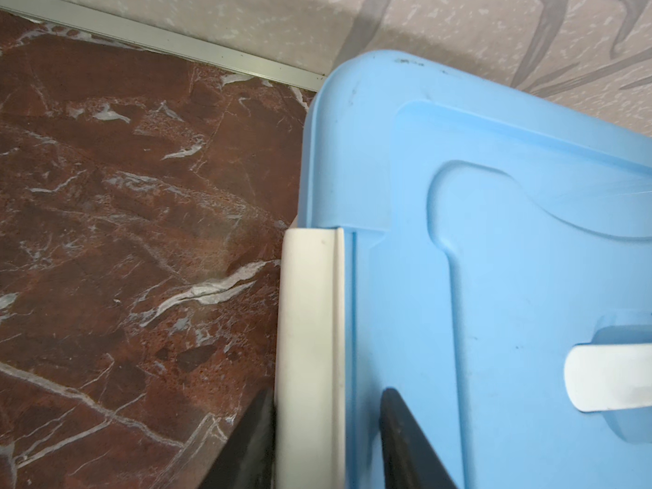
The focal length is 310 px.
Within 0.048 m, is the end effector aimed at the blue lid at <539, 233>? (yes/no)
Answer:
No.
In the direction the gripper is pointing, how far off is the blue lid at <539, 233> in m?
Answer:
0.059 m.
